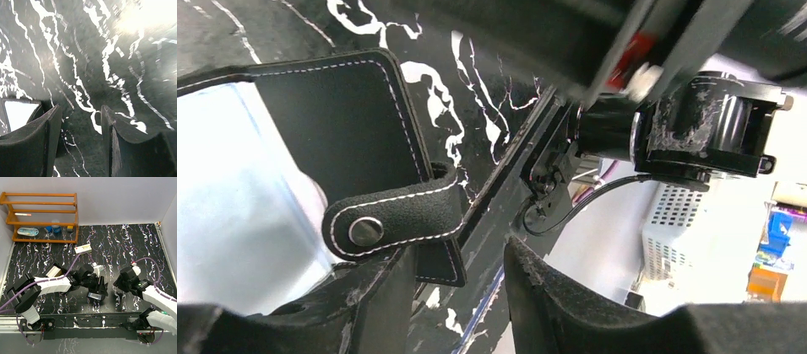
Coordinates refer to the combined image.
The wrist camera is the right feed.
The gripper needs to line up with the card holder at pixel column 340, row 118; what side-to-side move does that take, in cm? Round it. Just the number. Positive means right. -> -5
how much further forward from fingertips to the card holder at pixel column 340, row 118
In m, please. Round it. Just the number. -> 0.03
